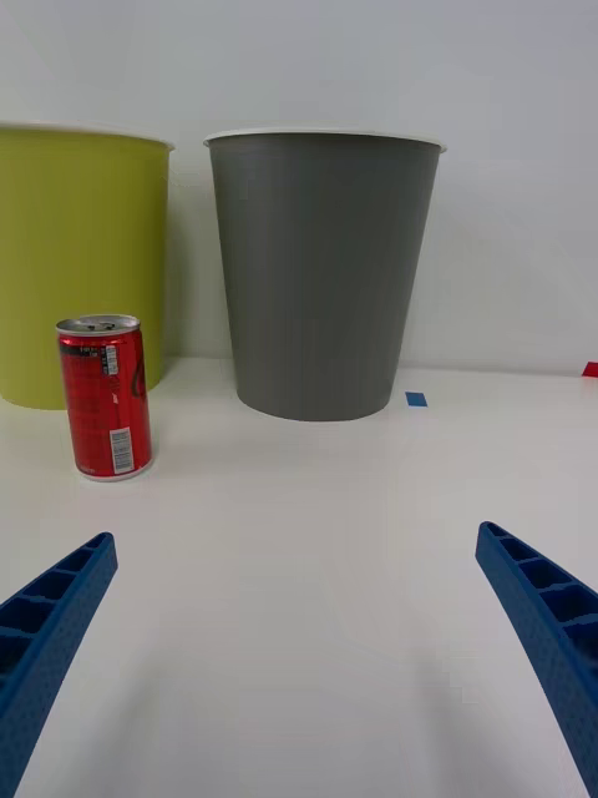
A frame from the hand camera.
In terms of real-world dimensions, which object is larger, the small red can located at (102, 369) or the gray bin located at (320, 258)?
the gray bin
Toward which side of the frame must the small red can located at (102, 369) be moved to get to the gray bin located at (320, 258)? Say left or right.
right
